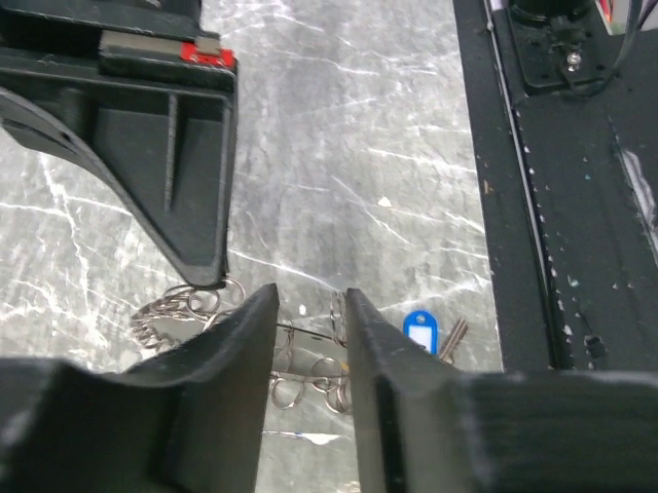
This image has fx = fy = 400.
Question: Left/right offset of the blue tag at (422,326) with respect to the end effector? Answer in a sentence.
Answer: Laterally, the blue tag at (422,326) lies away from the gripper tips by 68 millimeters right.

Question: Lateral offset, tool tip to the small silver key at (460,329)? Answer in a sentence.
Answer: Measured left/right from the fingertips, the small silver key at (460,329) sits 92 millimeters right.

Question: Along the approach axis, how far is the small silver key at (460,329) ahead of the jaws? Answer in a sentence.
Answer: Along where the gripper points, the separation between its tips and the small silver key at (460,329) is 47 millimeters.

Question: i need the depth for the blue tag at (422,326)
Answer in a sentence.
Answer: In this image, the depth of the blue tag at (422,326) is roughly 267 millimeters.

